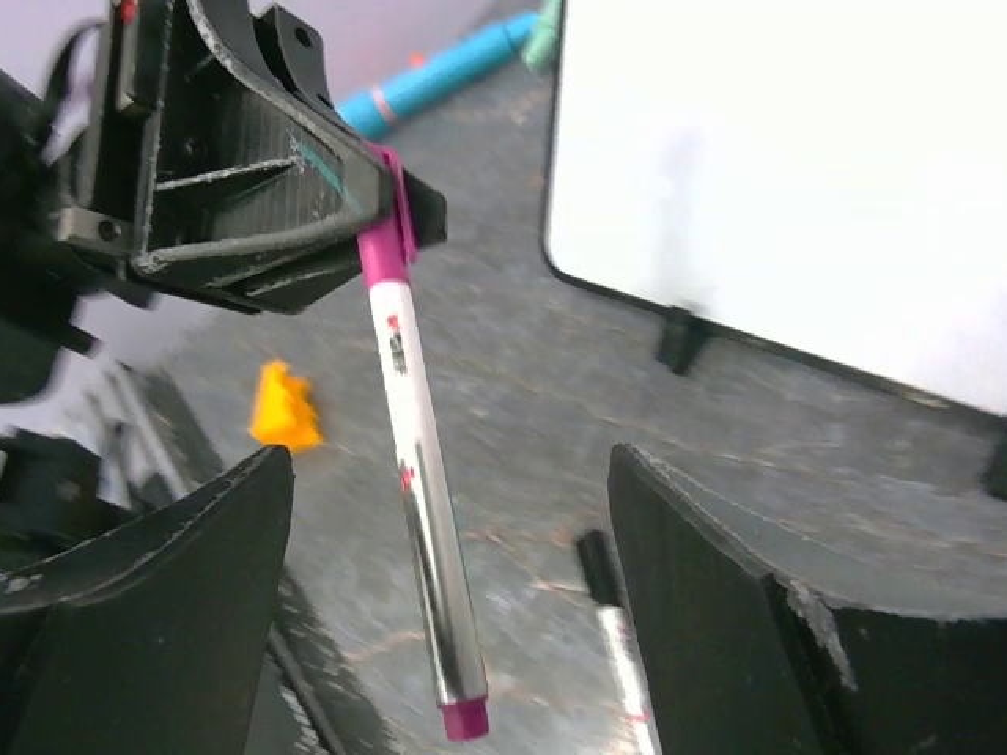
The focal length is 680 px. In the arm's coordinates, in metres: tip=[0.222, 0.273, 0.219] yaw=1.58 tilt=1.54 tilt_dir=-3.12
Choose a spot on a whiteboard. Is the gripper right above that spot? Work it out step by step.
Whiteboard: pixel (837, 172)
Where the gripper would land: (452, 458)
Error right in the picture ≈ 0.120 m
Error up in the picture ≈ 0.167 m
Picture right, in the arm's axes = (cos(yaw), sin(yaw)) = (cos(1.58), sin(1.58)) = (-0.009, 1.000)
Picture up, in the arm's axes = (-sin(yaw), cos(yaw)) = (-1.000, -0.009)
Move = error right * picture right + error up * picture up = 0.120 * (-0.009, 1.000) + 0.167 * (-1.000, -0.009) = (-0.168, 0.118) m
Target = tip + move = (0.222, 0.273) + (-0.168, 0.118) = (0.054, 0.391) m
Distance to move = sqrt((-0.168)^2 + 0.118^2) = 0.205 m
Lined up (within 0.02 m)? 0.205 >= 0.02, so no
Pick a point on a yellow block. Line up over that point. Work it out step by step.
Yellow block: pixel (282, 409)
Where the gripper would land: (452, 458)
Error right in the picture ≈ -0.247 m
Error up in the picture ≈ 0.206 m
Picture right, in the arm's axes = (cos(yaw), sin(yaw)) = (cos(1.58), sin(1.58)) = (-0.009, 1.000)
Picture up, in the arm's axes = (-sin(yaw), cos(yaw)) = (-1.000, -0.009)
Move = error right * picture right + error up * picture up = -0.247 * (-0.009, 1.000) + 0.206 * (-1.000, -0.009) = (-0.204, -0.249) m
Target = tip + move = (0.222, 0.273) + (-0.204, -0.249) = (0.018, 0.024) m
Distance to move = sqrt((-0.204)^2 + (-0.249)^2) = 0.322 m
Already lined up (within 0.02 m)? 0.322 >= 0.02, so no
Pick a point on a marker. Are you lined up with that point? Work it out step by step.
Marker: pixel (592, 543)
Where the gripper would land: (452, 458)
Error right in the picture ≈ -0.035 m (measured in the arm's xy plane; from this camera angle, the point appears right of the landing spot)
Error up in the picture ≈ 0.064 m (measured in the arm's xy plane; from this camera angle, the point appears below the landing spot)
Picture right, in the arm's axes = (cos(yaw), sin(yaw)) = (cos(1.58), sin(1.58)) = (-0.009, 1.000)
Picture up, in the arm's axes = (-sin(yaw), cos(yaw)) = (-1.000, -0.009)
Move = error right * picture right + error up * picture up = -0.035 * (-0.009, 1.000) + 0.064 * (-1.000, -0.009) = (-0.064, -0.036) m
Target = tip + move = (0.222, 0.273) + (-0.064, -0.036) = (0.158, 0.237) m
Distance to move = sqrt((-0.064)^2 + (-0.036)^2) = 0.073 m
Lined up (within 0.02 m)? 0.073 >= 0.02, so no
